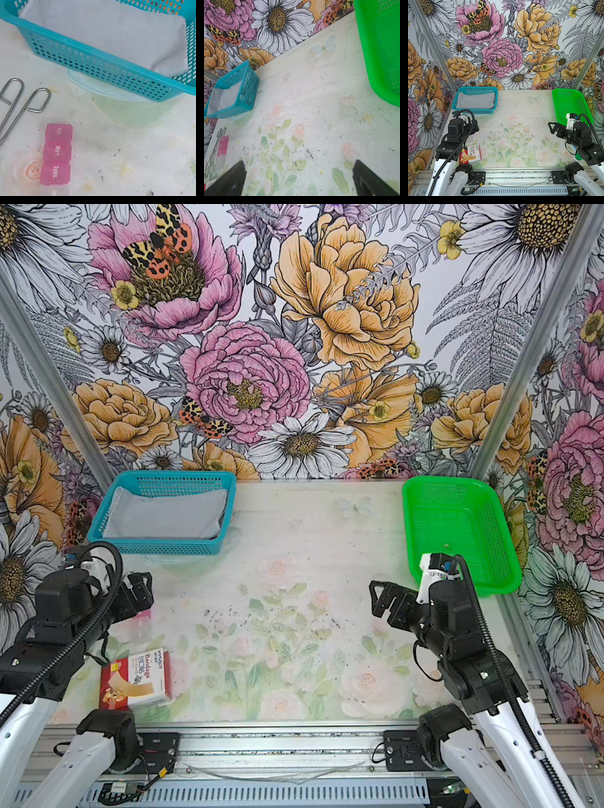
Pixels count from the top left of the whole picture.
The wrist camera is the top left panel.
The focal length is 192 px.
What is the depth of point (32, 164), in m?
0.289
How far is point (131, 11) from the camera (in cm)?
43.5
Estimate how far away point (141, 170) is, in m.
0.331
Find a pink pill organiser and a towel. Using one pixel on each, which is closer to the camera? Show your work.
Pink pill organiser: pixel (55, 154), depth ≈ 28.3 cm
Towel: pixel (101, 24), depth ≈ 39.4 cm
Depths: 28.3 < 39.4
Answer: pink pill organiser
